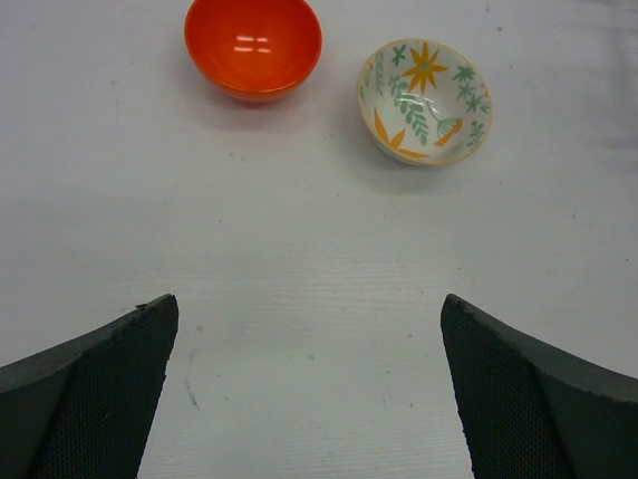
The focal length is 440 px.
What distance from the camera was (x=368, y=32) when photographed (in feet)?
1.469

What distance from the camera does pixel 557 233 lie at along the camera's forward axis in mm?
415

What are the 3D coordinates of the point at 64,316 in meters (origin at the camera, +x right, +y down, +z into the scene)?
(-0.198, 0.060, 0.338)

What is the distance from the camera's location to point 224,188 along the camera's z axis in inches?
15.07

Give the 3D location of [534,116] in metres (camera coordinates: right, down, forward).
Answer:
(0.224, -0.127, 0.448)

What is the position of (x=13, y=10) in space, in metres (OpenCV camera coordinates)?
(-0.276, -0.206, 0.402)

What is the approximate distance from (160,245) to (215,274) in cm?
5.2

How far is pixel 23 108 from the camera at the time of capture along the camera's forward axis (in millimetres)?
379

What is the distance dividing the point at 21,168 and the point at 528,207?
0.454 metres

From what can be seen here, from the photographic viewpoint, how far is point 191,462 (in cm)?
32.1

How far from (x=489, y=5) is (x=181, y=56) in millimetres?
335

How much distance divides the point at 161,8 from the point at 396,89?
0.783ft

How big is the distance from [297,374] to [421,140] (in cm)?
24.1

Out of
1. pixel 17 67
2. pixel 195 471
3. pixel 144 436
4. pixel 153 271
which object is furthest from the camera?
pixel 17 67

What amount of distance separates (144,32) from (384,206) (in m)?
0.277

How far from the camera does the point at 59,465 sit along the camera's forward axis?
0.084 meters

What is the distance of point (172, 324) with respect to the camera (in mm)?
147

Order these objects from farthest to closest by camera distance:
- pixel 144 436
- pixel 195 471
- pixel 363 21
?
pixel 363 21
pixel 195 471
pixel 144 436

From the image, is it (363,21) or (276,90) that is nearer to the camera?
(276,90)

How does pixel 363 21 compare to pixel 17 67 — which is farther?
pixel 363 21

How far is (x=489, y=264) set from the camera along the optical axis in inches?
15.62

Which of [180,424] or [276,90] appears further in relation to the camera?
[276,90]

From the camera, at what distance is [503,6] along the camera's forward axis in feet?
1.584
